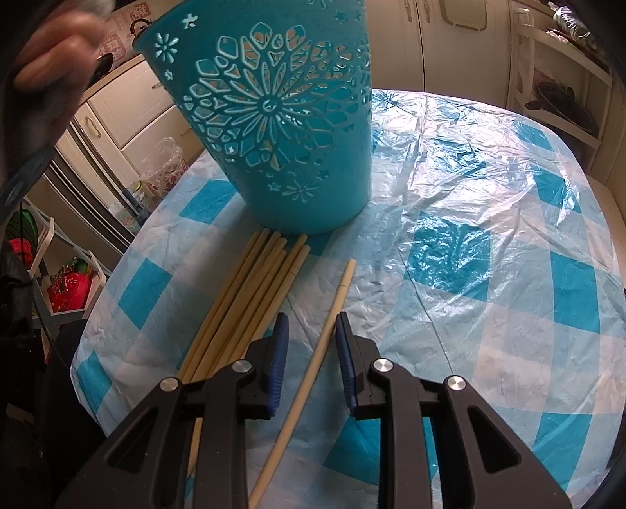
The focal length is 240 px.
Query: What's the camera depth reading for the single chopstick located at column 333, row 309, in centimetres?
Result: 13.3
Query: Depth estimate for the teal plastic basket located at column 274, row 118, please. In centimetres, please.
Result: 8.9
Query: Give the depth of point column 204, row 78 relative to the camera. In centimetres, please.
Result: 6.8
